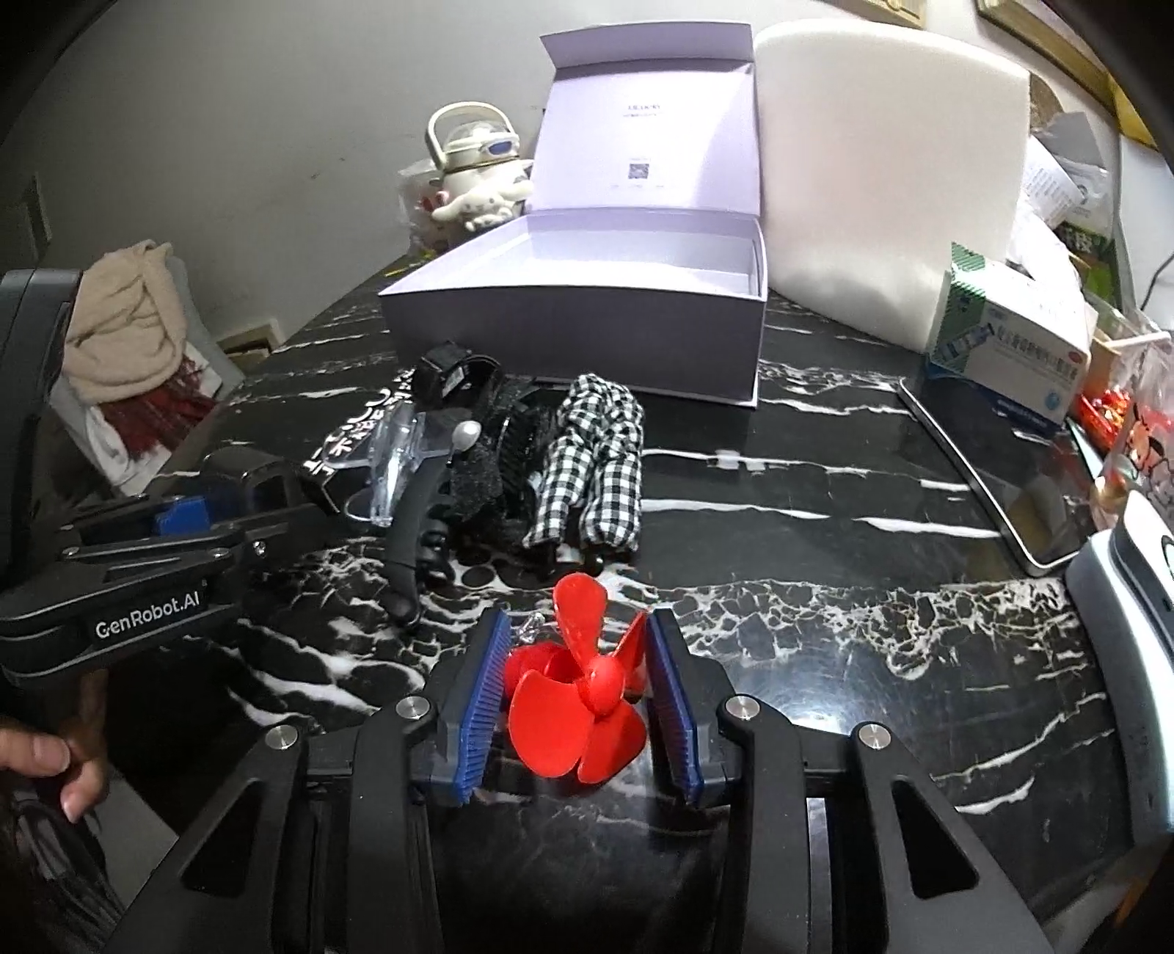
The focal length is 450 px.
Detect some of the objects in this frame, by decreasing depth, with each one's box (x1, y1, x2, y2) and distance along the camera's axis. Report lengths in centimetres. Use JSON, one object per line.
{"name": "lavender cardboard box", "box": [381, 21, 768, 406], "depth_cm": 37.9}
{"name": "white plush toy", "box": [426, 102, 532, 233], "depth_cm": 35.2}
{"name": "black and white checkered scrunchie", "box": [523, 374, 643, 550], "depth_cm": 16.8}

